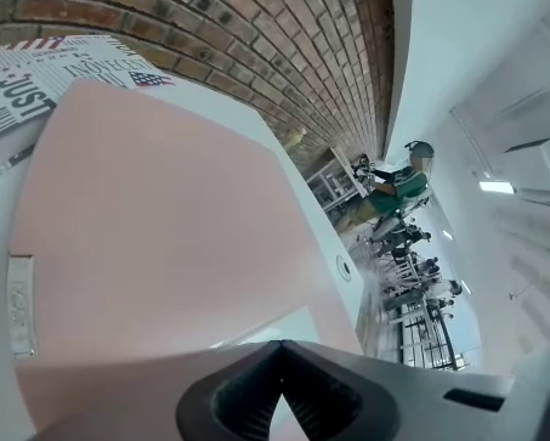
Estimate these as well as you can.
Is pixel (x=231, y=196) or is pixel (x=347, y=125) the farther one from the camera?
pixel (x=347, y=125)
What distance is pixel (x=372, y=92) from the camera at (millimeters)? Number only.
1134
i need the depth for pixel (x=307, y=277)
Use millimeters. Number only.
158
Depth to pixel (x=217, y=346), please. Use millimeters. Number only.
76
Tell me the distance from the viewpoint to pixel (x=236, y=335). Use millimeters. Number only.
82
